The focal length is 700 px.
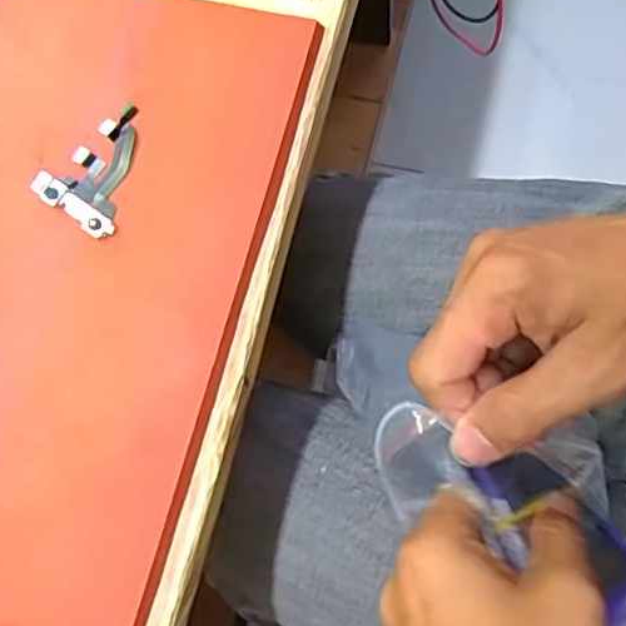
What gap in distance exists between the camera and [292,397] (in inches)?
15.75

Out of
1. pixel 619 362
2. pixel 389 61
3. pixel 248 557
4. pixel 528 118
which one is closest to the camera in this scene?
pixel 619 362

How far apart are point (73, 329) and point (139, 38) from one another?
12.1cm

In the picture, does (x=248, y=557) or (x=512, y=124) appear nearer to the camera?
(x=248, y=557)

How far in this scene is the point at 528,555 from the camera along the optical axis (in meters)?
0.269

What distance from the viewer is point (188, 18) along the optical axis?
11.17 inches

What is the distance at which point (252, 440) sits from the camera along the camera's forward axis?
1.217 feet

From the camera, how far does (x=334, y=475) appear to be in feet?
1.190

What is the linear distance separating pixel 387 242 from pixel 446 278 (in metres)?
0.039

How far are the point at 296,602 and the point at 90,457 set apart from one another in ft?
0.529

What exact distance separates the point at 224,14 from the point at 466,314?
0.515 feet

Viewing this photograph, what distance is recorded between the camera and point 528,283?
9.07 inches

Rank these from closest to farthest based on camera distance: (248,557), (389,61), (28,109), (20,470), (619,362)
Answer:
(619,362) → (20,470) → (28,109) → (248,557) → (389,61)

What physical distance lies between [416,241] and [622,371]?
6.92 inches

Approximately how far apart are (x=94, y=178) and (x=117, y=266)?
1.50 inches

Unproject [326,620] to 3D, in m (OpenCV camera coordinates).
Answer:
(0.007, 0.152, 0.358)

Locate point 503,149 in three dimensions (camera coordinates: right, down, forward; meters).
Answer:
(0.355, -0.304, 1.270)

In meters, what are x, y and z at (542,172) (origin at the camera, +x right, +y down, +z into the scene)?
(0.435, -0.267, 1.291)

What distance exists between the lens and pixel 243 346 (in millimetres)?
261

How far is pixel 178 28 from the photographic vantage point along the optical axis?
0.283 meters

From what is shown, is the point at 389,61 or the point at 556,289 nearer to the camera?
the point at 556,289

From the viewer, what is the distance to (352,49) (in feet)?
3.114

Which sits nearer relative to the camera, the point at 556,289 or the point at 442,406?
the point at 556,289
